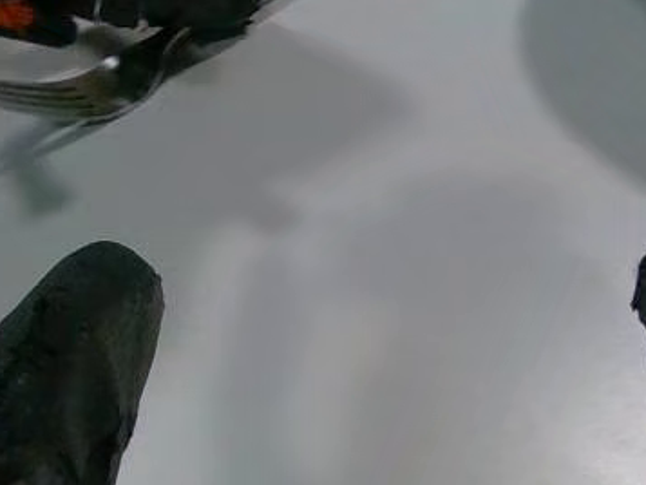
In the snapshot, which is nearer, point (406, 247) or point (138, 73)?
point (406, 247)

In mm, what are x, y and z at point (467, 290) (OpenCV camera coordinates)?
(41, 14, 208)

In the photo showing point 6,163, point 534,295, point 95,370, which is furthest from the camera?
point 6,163

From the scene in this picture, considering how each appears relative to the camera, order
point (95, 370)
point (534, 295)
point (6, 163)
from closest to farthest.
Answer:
point (95, 370) < point (534, 295) < point (6, 163)

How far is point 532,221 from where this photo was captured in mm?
220

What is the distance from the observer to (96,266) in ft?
0.297

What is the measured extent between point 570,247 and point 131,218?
0.132 m

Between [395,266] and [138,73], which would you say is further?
[138,73]

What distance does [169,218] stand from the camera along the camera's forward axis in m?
0.227

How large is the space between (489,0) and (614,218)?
11.0 centimetres

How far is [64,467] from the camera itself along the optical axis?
0.071 metres

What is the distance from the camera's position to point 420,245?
217mm

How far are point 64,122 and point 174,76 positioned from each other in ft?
0.133

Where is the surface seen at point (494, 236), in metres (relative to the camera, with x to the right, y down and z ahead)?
(0.051, -0.002, 0.218)

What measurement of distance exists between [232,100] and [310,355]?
102 millimetres

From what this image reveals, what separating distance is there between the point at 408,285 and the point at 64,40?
0.122 m

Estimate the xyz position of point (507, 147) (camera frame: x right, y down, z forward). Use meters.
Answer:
(0.060, -0.031, 0.238)

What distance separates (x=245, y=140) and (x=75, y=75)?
70 mm

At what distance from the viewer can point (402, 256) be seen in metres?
0.215

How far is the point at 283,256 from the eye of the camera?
21.7 cm

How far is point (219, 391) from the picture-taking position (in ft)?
0.633

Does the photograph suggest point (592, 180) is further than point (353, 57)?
No

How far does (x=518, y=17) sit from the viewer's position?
10.84 inches
